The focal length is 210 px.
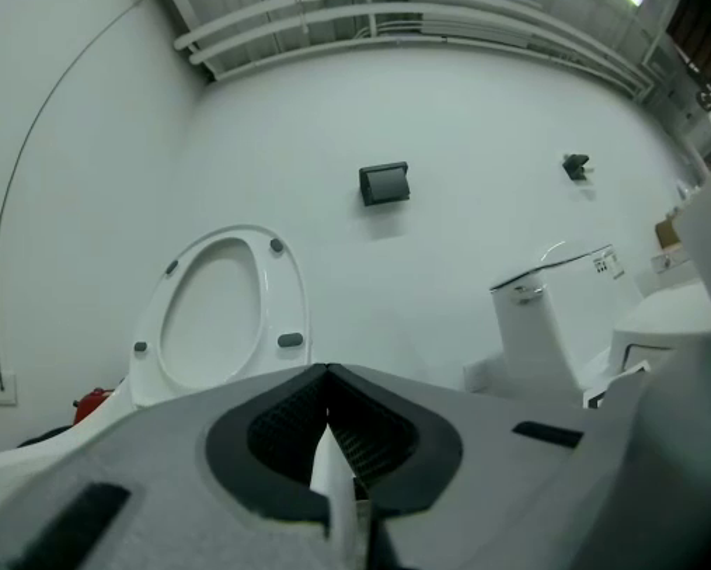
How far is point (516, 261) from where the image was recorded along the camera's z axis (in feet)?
2.358

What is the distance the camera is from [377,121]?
888 millimetres

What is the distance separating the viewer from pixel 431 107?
913mm

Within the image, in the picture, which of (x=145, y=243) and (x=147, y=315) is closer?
(x=147, y=315)

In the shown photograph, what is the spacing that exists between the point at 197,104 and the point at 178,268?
1.773m

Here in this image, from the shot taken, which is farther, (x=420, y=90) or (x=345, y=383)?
(x=420, y=90)

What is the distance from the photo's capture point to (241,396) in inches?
2.69

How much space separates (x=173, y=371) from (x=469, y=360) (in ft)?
2.534

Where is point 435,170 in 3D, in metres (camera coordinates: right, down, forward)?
(0.354, -0.478, 0.813)

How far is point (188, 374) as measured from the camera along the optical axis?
0.293 meters

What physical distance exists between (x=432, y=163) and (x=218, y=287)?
0.933 m

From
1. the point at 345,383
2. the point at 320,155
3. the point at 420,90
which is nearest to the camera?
the point at 345,383

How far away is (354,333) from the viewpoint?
0.669 m

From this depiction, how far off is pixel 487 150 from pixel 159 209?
66.79 inches

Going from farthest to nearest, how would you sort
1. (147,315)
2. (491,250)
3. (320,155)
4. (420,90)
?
(420,90) > (320,155) > (491,250) > (147,315)

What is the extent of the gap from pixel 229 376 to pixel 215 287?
0.682ft

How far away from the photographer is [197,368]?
0.305m

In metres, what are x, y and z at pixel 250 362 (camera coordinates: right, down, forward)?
(-0.151, 0.118, 0.282)

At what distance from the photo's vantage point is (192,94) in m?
0.969

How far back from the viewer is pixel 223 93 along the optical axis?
1060mm

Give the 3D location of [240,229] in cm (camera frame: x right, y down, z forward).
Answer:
(-25.4, -12.1, 41.5)

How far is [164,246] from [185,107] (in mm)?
1164

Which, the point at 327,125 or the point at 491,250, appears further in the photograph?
the point at 327,125
